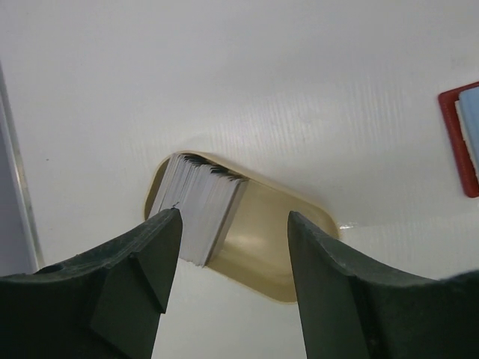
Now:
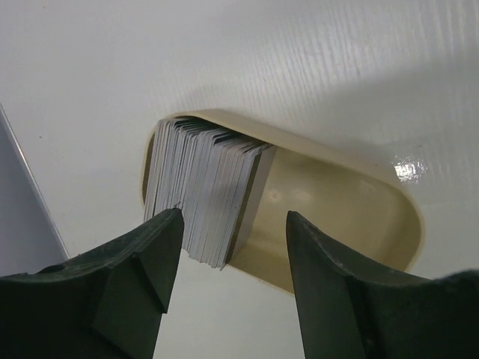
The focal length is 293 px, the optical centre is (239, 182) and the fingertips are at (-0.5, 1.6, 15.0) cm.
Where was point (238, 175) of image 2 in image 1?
[224, 196]
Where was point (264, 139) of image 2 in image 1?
[243, 174]
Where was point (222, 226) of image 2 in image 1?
[208, 233]
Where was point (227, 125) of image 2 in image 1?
[218, 162]
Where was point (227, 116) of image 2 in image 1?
[216, 157]
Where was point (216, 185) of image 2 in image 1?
[207, 203]
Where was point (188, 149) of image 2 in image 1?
[192, 175]
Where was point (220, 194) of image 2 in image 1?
[209, 209]
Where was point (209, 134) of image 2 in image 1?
[207, 166]
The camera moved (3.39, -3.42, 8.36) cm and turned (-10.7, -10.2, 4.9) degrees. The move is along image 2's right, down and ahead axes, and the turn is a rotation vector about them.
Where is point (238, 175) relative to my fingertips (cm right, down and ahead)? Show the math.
Match in image 1: (224, 196)
Lens distortion: small
Without the rotation = (224, 196) rotated by (10.7, 10.2, -4.9) degrees = (275, 140)
Disparity in x = 275 - 238 = 37 px
Pixels from centre = 275 - 239 = 36 px
Depth = (focal length · move right - pixels from centre · move ahead) / disparity = (293 · 3.39 - 36 · 8.36) / 37 = (993.27 - 300.96) / 37 = 692.31 / 37 = 18.7 cm
Right of the camera = (x - centre x) · depth / focal length = (238 - 239) · 18.7 / 293 = -0.1 cm
Down from the camera = (y - centre y) · depth / focal length = (175 - 182) · 18.7 / 293 = -0.4 cm
Offset = (right, down, depth) - fingertips = (-0.1, -0.4, 18.7) - (-0.5, 1.6, 15.0) = (0.4, -2.0, 3.7) cm
Between the fingers? no
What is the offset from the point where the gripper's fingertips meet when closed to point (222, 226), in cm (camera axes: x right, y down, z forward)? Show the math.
Match in image 1: (208, 233)
Lens distortion: small
Without the rotation = (208, 233) rotated by (10.7, 10.2, -4.9) degrees = (263, 178)
Disparity in y = 178 - 226 = -48 px
Pixels from centre = 178 - 182 = -4 px
Depth = (focal length · move down - pixels from centre · move ahead) / disparity = (293 · (-3.42) - (-4) · 8.36) / (-48) = (-1002.06 - (-33.44)) / (-48) = -968.62 / (-48) = 20.2 cm
Right of the camera = (x - centre x) · depth / focal length = (222 - 239) · 20.2 / 293 = -1.2 cm
Down from the camera = (y - centre y) · depth / focal length = (226 - 182) · 20.2 / 293 = 3.0 cm
Offset = (right, down, depth) - fingertips = (-1.2, 3.0, 20.2) - (-0.5, 1.6, 15.0) = (-0.7, 1.4, 5.2) cm
Between the fingers? no
